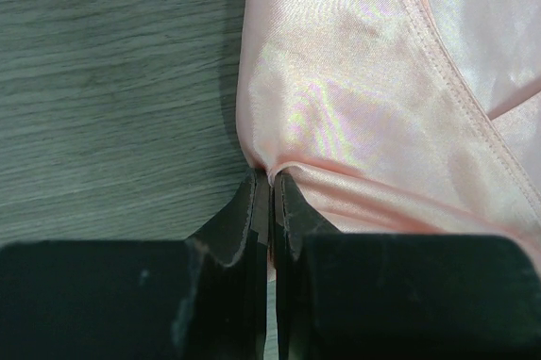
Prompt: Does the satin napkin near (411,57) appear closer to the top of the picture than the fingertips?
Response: Yes.

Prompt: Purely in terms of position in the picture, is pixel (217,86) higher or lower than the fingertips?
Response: Higher.

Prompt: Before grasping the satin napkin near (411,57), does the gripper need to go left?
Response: No.

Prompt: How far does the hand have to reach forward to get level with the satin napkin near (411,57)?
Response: About 41 millimetres.

